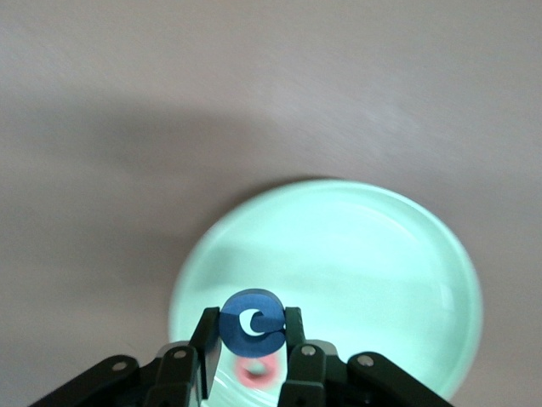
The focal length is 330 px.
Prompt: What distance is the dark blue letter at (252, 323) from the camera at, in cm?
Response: 14.5 centimetres

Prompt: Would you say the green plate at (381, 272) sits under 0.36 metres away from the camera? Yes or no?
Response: yes

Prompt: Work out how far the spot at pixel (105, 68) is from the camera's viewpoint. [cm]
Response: 19.4 centimetres

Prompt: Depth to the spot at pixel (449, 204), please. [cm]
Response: 22.1 centimetres

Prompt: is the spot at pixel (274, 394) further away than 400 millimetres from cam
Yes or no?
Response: no

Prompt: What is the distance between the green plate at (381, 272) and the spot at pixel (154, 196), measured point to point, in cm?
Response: 16.0 centimetres

